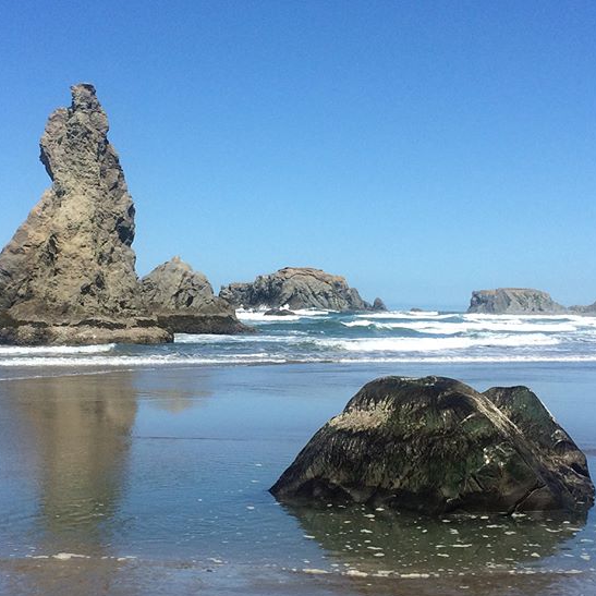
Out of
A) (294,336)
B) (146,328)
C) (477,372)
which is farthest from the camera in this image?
(294,336)

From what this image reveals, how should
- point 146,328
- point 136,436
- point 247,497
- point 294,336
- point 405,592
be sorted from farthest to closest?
1. point 294,336
2. point 146,328
3. point 136,436
4. point 247,497
5. point 405,592

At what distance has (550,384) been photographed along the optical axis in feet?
54.1

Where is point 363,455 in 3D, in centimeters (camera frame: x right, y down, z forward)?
(54, 130, 641)

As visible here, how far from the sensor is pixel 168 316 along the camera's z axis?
4116cm

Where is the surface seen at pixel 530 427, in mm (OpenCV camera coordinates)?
(2182, 1220, 7316)

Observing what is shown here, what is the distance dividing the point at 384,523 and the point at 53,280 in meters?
33.5

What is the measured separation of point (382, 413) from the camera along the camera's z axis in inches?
257

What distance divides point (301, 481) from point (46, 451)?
11.8 feet

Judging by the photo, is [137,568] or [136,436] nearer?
[137,568]

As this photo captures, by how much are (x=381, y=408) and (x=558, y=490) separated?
1.54 meters

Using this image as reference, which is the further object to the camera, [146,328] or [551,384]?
[146,328]

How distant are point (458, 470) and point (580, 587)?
1.64 meters

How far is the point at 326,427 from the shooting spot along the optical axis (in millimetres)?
6845

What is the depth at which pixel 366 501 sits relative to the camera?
246 inches

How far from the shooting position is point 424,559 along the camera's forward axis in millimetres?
4940

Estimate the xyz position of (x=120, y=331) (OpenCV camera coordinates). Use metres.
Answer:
(-7.96, 1.52, 34.71)

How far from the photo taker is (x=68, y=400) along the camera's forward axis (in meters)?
13.7

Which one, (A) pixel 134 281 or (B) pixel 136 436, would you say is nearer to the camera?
(B) pixel 136 436

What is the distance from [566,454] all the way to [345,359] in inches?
717

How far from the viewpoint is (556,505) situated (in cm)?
607

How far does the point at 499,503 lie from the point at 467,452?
0.45m

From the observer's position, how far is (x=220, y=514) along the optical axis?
236 inches
